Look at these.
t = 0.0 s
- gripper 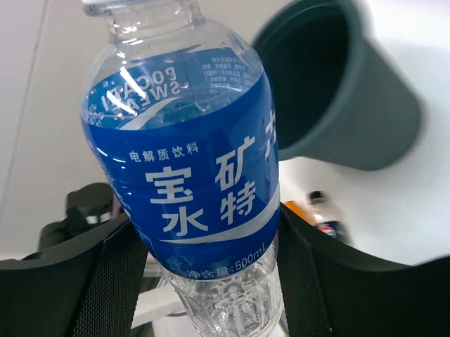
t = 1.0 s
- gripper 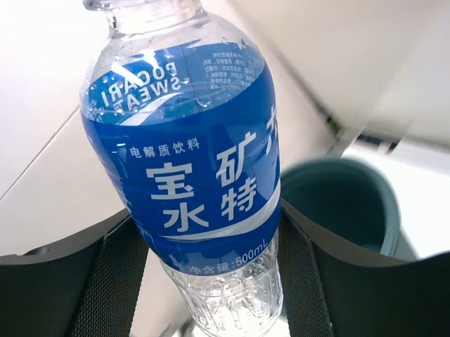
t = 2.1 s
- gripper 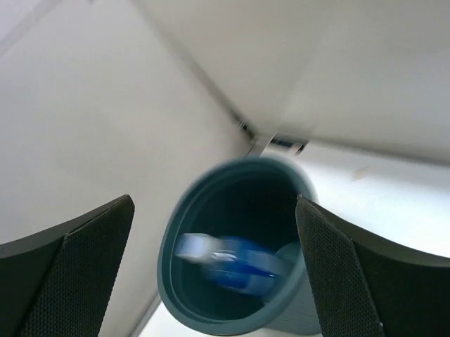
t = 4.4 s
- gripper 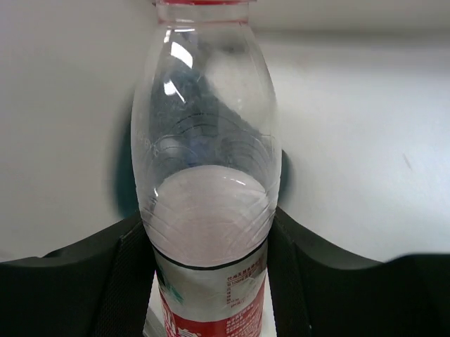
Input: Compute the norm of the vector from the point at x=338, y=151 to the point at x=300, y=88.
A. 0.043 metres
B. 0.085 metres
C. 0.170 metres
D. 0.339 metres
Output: C. 0.170 metres
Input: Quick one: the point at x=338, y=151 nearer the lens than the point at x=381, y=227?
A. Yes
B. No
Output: B. No
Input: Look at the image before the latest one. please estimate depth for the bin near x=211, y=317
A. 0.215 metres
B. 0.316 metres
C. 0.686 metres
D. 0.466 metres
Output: B. 0.316 metres
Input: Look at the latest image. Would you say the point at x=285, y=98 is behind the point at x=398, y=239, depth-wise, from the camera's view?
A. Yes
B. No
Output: A. Yes
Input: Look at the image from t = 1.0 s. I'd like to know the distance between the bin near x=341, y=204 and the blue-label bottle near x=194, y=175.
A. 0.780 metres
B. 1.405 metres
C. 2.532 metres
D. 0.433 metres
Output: D. 0.433 metres
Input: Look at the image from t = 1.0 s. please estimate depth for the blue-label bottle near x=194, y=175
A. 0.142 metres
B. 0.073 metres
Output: B. 0.073 metres
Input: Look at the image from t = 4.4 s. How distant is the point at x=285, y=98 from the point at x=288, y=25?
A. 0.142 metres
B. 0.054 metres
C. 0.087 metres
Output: A. 0.142 metres
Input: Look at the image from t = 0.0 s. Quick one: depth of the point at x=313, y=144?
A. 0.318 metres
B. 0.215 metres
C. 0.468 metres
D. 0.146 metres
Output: A. 0.318 metres
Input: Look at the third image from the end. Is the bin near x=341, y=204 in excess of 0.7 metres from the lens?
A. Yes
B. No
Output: B. No
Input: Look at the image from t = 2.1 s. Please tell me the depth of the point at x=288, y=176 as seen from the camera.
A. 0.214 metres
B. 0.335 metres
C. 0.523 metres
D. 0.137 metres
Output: B. 0.335 metres
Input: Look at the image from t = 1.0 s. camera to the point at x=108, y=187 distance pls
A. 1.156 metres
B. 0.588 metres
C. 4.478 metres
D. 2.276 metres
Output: B. 0.588 metres
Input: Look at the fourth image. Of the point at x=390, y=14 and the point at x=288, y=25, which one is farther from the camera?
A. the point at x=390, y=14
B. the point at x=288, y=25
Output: B. the point at x=288, y=25
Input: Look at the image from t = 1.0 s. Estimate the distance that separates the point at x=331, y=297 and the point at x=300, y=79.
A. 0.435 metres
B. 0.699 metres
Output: B. 0.699 metres
